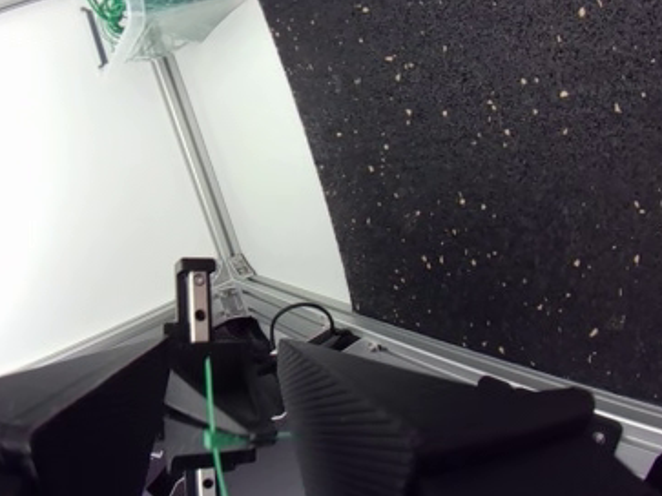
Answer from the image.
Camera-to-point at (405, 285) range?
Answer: The depth is 45.9 cm.
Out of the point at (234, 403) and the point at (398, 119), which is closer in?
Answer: the point at (234, 403)
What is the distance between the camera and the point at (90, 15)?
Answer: The depth is 51.0 cm.
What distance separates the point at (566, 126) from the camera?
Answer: Estimated at 25.0 cm.
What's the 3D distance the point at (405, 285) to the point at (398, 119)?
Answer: Close to 18.2 cm.
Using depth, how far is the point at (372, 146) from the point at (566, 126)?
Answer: It's about 20.4 cm.
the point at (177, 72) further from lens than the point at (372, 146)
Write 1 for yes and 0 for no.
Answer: 1
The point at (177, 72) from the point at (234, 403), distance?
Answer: That's roughly 72.4 cm.
